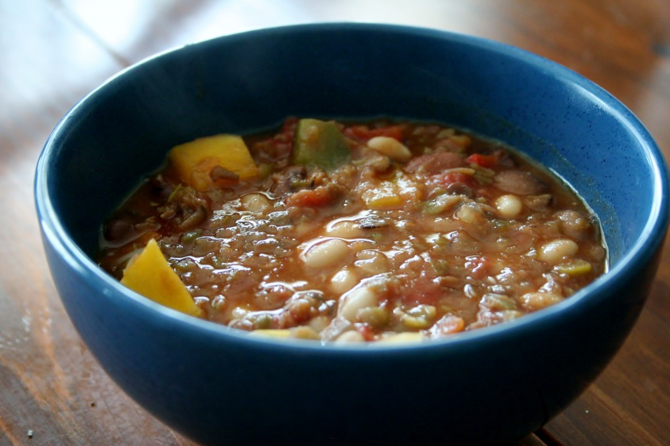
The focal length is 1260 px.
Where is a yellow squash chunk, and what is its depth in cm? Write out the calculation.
Position in the image: (211, 158)
Opposite edges: (171, 163), (250, 156)
Apparent size = √((250 − 171)² + (163 − 156)²) = 79 px
Physical size ≈ 2.2 cm
Distance = focal length × physical size / apparent size = 1260 × 2.2 / 79 = 35.1 cm
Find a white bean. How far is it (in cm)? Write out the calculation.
Position in the image: (326, 253)
Opposite edges: (303, 260), (347, 245)
Apparent size = √((347 − 303)² + (260 − 245)²) = 46 px
Physical size ≈ 1.2 cm
Distance = focal length × physical size / apparent size = 1260 × 1.2 / 46 = 32.9 cm
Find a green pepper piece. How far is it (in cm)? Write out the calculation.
Position in the image: (319, 144)
Opposite edges: (296, 134), (350, 157)
Apparent size = √((350 − 296)² + (157 − 134)²) = 59 px
Physical size ≈ 1.6 cm
Distance = focal length × physical size / apparent size = 1260 × 1.6 / 59 = 34.2 cm
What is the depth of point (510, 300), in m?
0.30
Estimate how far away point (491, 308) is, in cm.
29.4
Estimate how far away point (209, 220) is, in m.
0.33
